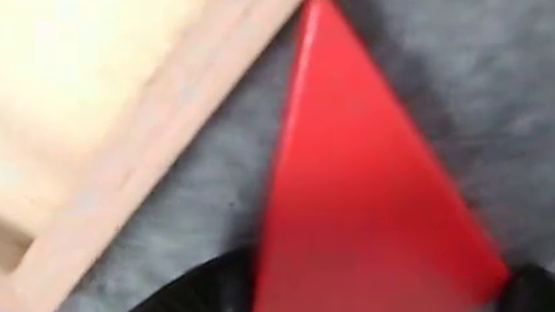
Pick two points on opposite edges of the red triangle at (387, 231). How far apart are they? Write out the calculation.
True size ≈ 4.6 cm
Endpoints: (266, 209), (498, 253)
Size in pixels = sqrt((498 - 266)^2 + (253 - 209)^2) = 236 px
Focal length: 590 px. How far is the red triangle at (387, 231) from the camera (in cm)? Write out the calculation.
Distance = focal length * true size / size in pixels = 590 * 4.6 / 236 = 11.5 cm
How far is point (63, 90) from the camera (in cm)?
10.3
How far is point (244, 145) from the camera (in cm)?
11.0
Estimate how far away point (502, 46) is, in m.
0.100
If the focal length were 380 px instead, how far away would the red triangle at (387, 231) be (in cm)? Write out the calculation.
Distance = focal length * true size / size in pixels = 380 * 4.6 / 236 = 7.4 cm
